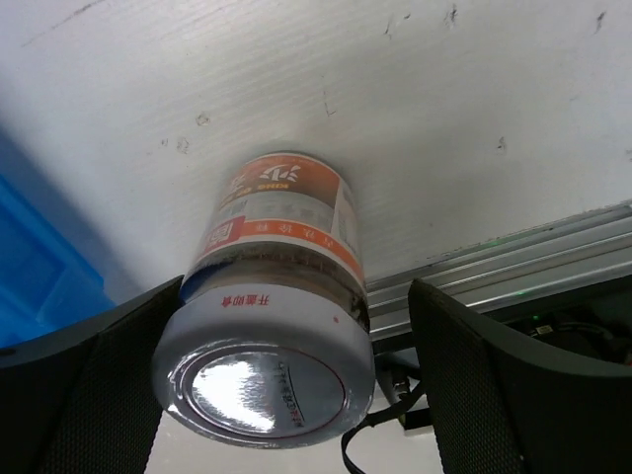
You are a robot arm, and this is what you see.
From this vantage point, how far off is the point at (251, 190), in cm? approx. 13.8cm
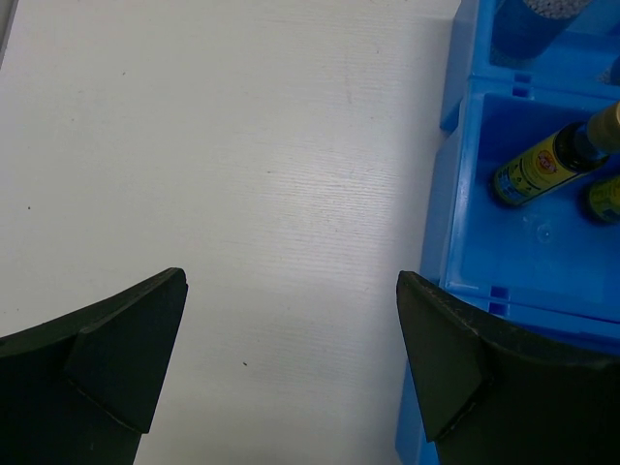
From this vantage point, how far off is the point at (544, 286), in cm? approx. 34.9cm
